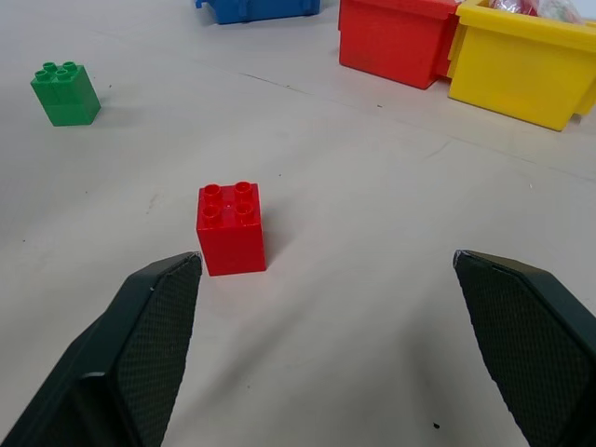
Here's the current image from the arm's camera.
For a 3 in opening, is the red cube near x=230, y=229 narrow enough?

Yes

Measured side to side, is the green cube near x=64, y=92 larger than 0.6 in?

Yes

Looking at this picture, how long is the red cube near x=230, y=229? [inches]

1.7 in

